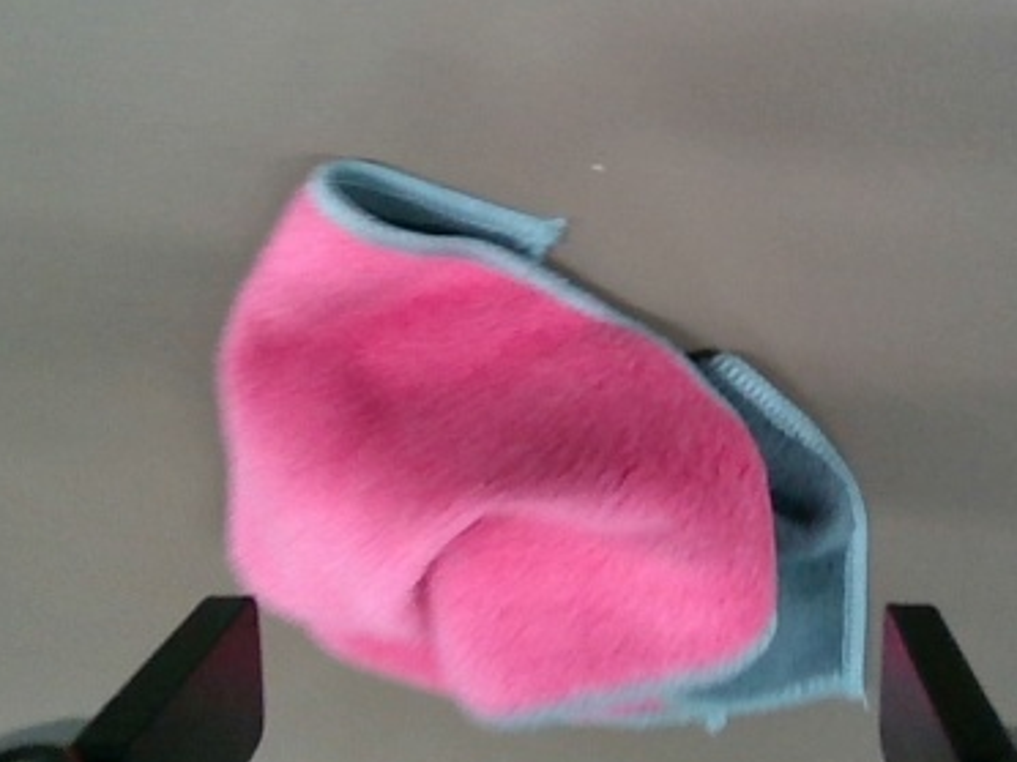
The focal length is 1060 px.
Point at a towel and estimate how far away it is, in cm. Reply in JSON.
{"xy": [531, 514], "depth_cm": 21.9}
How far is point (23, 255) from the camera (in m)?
0.260
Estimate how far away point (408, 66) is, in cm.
24.6
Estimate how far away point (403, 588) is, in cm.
22.9
